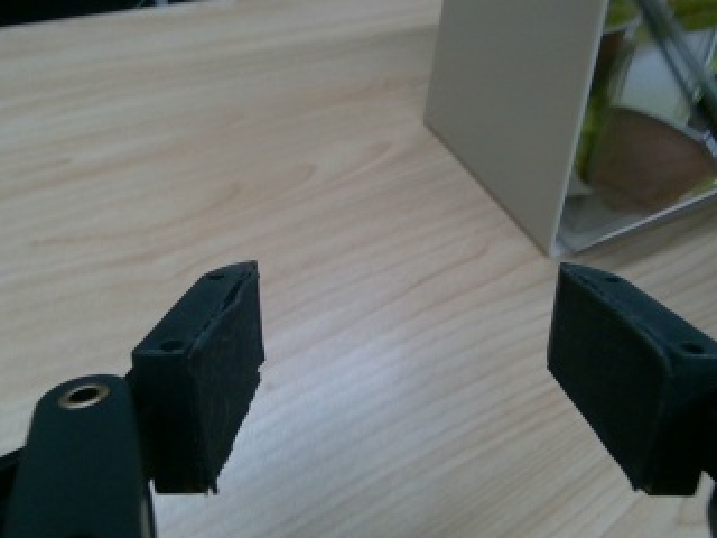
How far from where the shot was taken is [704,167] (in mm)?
185

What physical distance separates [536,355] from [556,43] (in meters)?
0.126

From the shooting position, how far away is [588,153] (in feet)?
0.695

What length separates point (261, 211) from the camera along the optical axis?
0.245 meters

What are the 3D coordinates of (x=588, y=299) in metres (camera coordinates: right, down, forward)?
(0.042, 0.005, 0.088)

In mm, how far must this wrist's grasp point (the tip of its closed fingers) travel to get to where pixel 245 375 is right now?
41

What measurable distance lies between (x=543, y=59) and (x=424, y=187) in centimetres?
8.7

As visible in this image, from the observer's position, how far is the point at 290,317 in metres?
0.206

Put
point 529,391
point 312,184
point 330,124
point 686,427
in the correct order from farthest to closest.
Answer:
point 330,124, point 312,184, point 529,391, point 686,427

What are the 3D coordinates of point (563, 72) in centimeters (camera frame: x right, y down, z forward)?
(8.2, -7.9, 19.4)

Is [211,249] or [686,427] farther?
[211,249]

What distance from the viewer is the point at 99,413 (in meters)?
0.062

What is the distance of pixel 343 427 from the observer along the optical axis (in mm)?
177

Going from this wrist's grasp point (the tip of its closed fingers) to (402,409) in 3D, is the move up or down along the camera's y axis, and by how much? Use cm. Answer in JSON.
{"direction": "down", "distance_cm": 4.5}

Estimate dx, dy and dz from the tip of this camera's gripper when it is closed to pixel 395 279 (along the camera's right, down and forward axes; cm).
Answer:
(0.7, -0.3, 10.9)

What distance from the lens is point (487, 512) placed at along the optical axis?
0.528ft

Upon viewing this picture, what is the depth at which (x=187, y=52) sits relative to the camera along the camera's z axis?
1.125 feet

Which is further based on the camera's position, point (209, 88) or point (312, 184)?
point (209, 88)

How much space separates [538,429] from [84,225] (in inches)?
8.66

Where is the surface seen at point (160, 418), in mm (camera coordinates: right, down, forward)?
(-28, 21, 69)

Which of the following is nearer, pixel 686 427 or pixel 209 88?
pixel 686 427

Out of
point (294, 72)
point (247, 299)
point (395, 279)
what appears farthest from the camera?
point (294, 72)

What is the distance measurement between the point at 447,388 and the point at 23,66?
1.107ft

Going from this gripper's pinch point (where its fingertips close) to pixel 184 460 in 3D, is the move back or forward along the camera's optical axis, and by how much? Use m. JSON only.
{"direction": "back", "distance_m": 0.043}

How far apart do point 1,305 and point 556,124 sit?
0.244m

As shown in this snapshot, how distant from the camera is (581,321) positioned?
9.0cm

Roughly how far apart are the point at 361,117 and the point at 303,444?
207mm
